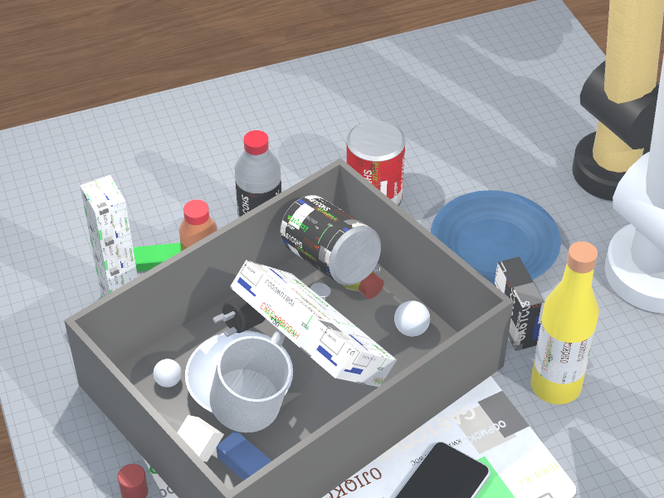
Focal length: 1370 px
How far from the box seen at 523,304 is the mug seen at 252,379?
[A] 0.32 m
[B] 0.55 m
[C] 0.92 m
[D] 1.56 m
[A]
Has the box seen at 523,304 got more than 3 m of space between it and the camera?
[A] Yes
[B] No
[B]
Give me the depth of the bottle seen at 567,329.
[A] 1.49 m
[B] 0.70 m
[A]
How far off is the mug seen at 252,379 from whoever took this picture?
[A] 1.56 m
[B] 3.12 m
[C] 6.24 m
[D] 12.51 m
[A]
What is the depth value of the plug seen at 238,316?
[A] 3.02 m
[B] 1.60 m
[B]
